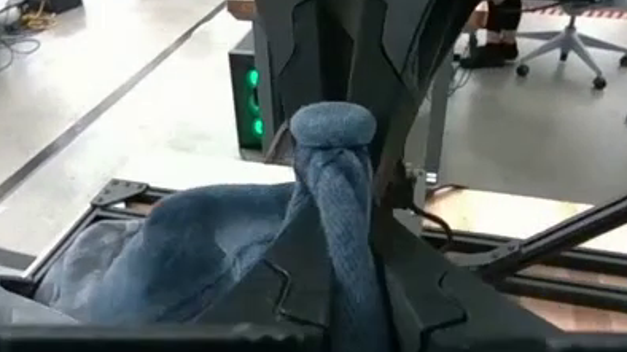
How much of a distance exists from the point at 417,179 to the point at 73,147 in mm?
2134

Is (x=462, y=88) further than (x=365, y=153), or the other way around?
(x=462, y=88)

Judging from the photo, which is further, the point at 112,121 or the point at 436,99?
the point at 112,121

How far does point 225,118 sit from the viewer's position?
2.589m

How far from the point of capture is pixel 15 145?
2.427 m

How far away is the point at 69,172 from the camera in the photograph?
7.375 ft

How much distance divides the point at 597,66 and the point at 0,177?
3.196 m

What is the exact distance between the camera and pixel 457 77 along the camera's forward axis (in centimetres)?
293.6

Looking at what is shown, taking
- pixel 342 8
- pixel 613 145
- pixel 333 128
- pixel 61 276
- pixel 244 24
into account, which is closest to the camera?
pixel 333 128

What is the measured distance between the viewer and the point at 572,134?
242.0 cm

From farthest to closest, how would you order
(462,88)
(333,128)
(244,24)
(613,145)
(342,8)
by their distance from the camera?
(244,24)
(462,88)
(613,145)
(342,8)
(333,128)

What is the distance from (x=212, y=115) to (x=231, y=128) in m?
0.175

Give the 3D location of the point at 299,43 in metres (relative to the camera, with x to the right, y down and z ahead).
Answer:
(-0.003, -0.032, 0.124)

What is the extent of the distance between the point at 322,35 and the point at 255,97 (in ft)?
6.842

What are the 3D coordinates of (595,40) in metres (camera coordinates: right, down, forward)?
(1.665, -0.799, 3.035)

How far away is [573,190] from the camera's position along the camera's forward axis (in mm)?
2094

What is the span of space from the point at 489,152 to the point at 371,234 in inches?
93.45

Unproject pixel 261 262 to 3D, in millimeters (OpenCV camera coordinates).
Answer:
(-8, 13, 77)

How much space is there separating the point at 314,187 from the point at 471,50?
10.475ft

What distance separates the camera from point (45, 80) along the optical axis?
2997 millimetres

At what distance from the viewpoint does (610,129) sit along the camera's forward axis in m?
2.450

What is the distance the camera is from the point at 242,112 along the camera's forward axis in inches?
88.15

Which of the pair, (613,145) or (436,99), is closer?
(436,99)
